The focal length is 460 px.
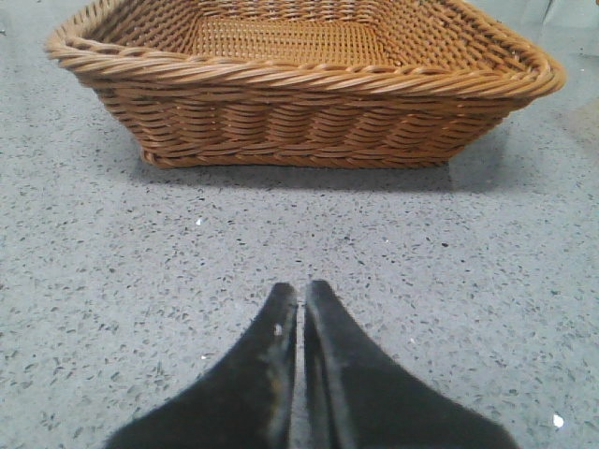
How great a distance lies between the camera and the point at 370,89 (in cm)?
19.6

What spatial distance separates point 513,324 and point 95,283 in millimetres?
160

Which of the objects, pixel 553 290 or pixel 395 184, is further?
pixel 395 184

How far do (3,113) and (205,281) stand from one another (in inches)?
7.94

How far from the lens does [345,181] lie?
25.1cm

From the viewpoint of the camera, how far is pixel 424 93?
0.20 m

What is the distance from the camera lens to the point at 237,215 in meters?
0.22

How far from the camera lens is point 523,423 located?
5.66 inches

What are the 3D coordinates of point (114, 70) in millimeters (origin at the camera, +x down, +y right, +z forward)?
(-54, -74, 185)

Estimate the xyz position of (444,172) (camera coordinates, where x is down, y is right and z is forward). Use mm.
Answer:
(-19, 83, 266)

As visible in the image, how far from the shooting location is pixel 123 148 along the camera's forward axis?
263 millimetres

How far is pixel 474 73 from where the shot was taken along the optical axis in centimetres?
20.5

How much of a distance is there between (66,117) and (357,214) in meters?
0.19

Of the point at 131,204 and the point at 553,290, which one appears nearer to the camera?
the point at 553,290

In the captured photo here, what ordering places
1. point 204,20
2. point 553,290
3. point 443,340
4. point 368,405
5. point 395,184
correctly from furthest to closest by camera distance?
point 204,20 → point 395,184 → point 553,290 → point 443,340 → point 368,405

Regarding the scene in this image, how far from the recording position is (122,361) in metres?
0.15

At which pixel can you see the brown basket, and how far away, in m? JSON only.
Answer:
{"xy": [309, 89], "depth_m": 0.195}
